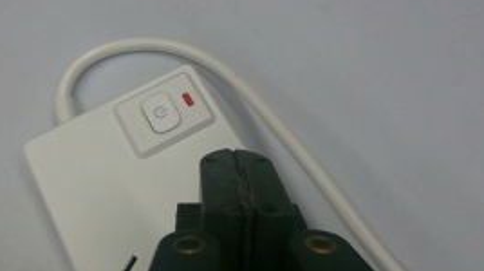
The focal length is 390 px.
To centre the switch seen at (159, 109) in the photo, should the camera be panned left or right?
left

Does the right side of the frame lie nearer to the white power strip than the left side does?
no

If you read the photo like a line of English text, does the white power strip come before or after the middle?
before

